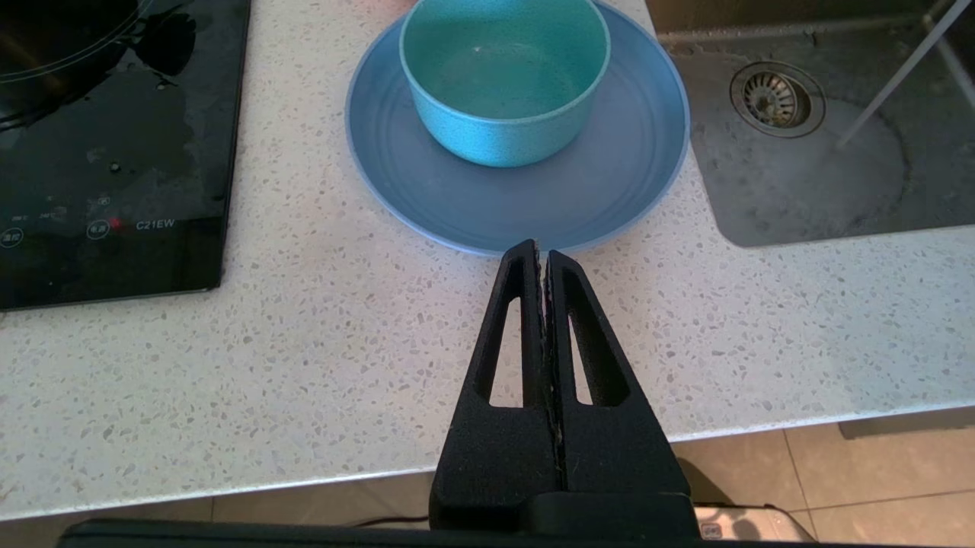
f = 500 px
**How wide is the drain strainer located at x=777, y=93, so I know how far to open the claw?
a. 6.5 cm
b. 9.8 cm**
a

**The blue plate located at x=567, y=200 is how far from the drain strainer located at x=777, y=93?
a. 10.2 cm
b. 18.1 cm**
b

